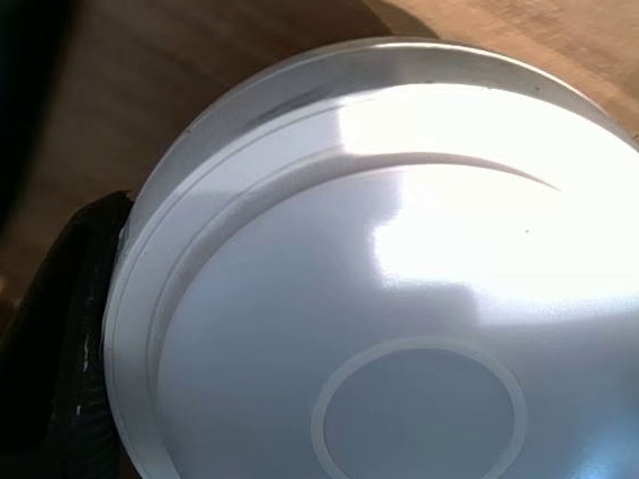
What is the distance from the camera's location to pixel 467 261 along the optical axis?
7.4 cm

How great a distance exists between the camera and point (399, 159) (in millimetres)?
72

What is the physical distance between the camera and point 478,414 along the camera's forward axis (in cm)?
8.1

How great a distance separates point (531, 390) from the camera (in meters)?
0.080

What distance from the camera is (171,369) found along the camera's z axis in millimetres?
77

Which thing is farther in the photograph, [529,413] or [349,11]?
[349,11]

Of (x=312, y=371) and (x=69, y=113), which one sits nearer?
(x=312, y=371)

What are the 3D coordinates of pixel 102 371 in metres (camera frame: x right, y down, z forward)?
(-0.024, 0.014, 0.079)

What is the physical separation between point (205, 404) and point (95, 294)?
1.7cm

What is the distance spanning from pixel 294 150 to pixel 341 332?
0.019 meters

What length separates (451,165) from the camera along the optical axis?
71 mm

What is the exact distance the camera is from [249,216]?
7.2 cm

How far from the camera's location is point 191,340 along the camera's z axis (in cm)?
7.6

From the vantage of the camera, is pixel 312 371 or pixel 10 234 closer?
pixel 312 371

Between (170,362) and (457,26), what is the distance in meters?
0.107

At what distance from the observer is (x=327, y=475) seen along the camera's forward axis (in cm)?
8.2

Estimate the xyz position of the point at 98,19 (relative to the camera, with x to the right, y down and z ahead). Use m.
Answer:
(-0.048, -0.048, 0.150)

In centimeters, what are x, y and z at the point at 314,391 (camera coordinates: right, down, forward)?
(-0.1, 1.6, 7.8)

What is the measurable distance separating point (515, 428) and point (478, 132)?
0.107ft

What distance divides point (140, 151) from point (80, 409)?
0.103 m
